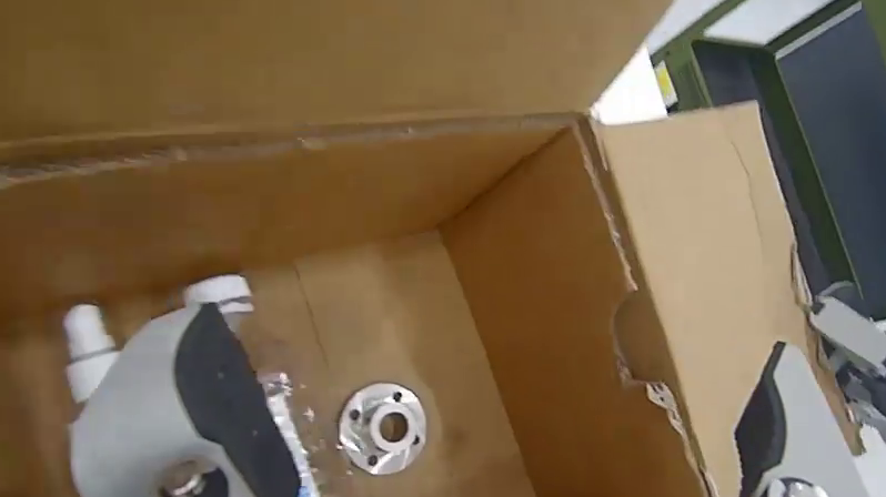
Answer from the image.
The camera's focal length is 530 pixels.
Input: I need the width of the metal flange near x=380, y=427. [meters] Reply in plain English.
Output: Width-wise, the metal flange near x=380, y=427 comes in at 0.054 m.
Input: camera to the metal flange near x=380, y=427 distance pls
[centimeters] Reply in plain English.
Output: In this image, the depth of the metal flange near x=380, y=427 is roughly 32.8 cm.
